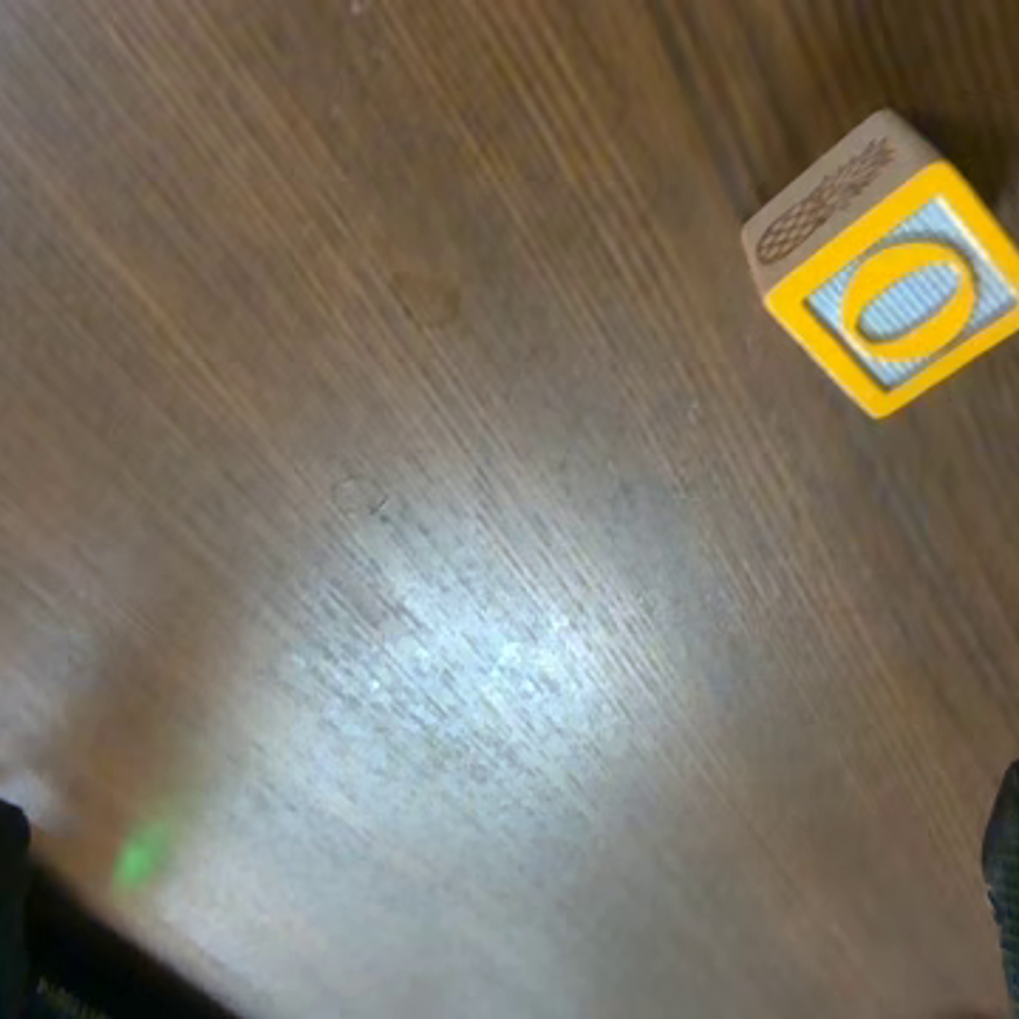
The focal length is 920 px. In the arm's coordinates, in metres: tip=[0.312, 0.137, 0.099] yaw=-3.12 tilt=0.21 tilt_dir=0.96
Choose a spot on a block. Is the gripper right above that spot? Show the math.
Block: at (893, 278)
Spot straight below the gripper: (540, 368)
Offset right in the picture ≈ 0.052 m
Offset up in the picture ≈ 0.033 m
Picture right, in the arm's axes = (cos(yaw), sin(yaw)) = (cos(-3.12), sin(-3.12)) = (-1.000, -0.022)
Picture up, in the arm's axes = (-sin(yaw), cos(yaw)) = (0.022, -1.000)
Move = offset right × picture right + offset up × picture up = 0.052 × (-1.000, -0.022) + 0.033 × (0.022, -1.000) = (-0.051, -0.034) m
Goal = tip + move = (0.312, 0.137) + (-0.051, -0.034) = (0.261, 0.103) m
Length of the move = √((-0.051)² + (-0.034)²) = 0.061 m
Lined up (within 0.02 m)? 0.061 ≥ 0.02, so no
